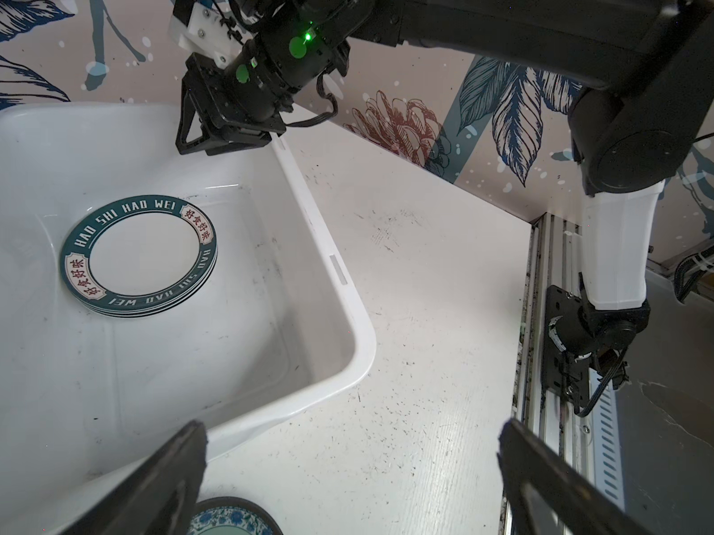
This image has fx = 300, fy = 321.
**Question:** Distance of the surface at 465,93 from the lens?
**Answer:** about 610 millimeters

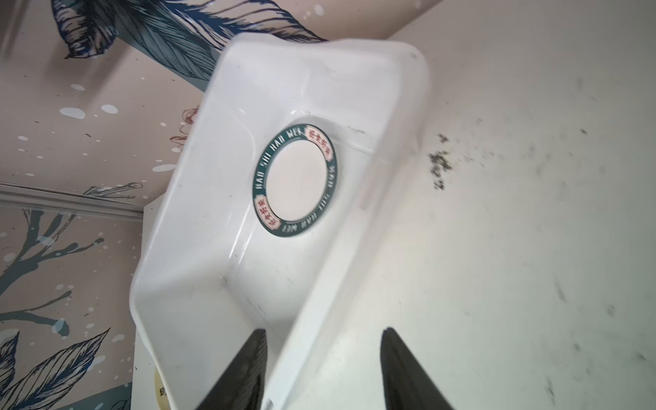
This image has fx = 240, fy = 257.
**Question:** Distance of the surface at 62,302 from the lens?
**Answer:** about 592 millimeters

